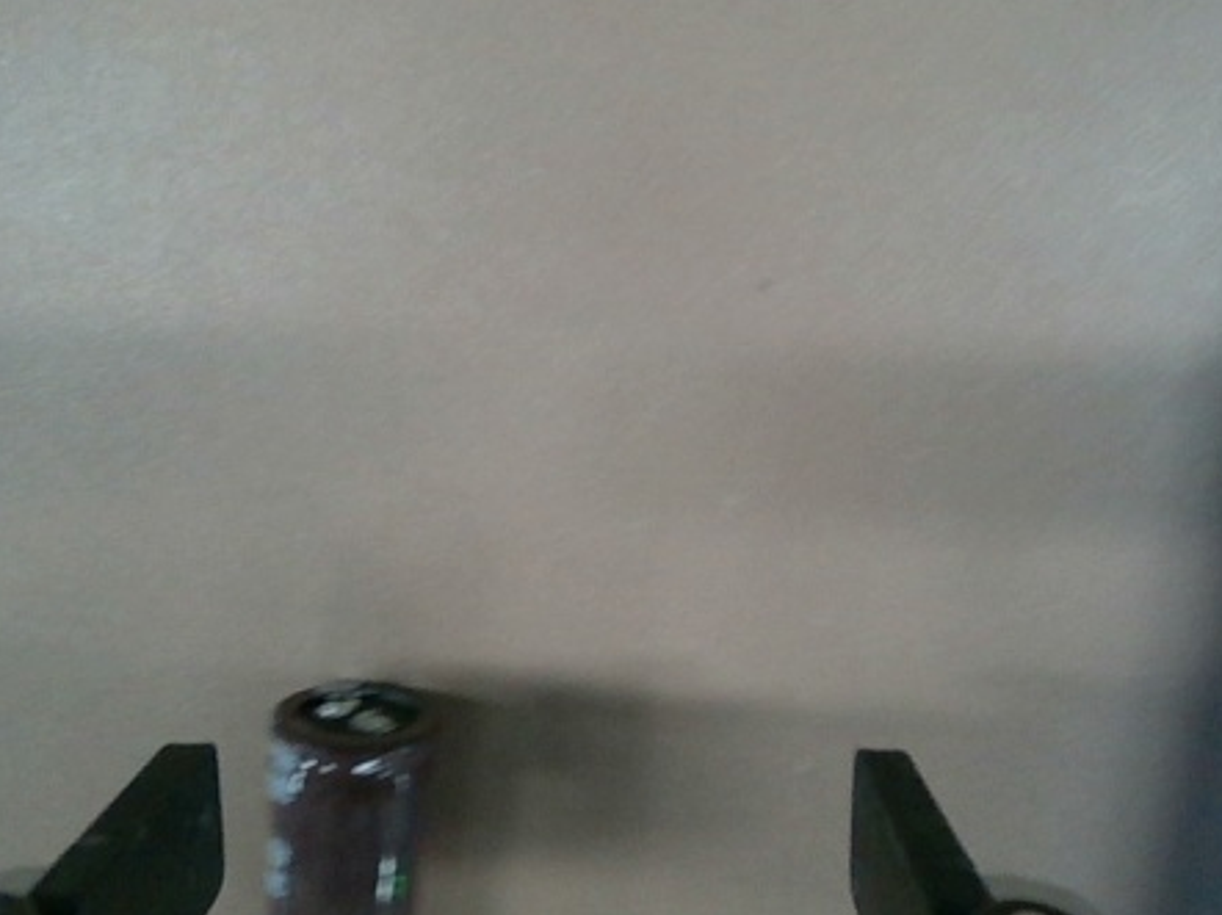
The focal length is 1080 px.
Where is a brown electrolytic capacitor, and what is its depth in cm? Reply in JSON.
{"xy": [352, 750], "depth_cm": 17.9}
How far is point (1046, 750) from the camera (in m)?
0.199
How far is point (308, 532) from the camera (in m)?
0.202
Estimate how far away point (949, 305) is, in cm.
19.2
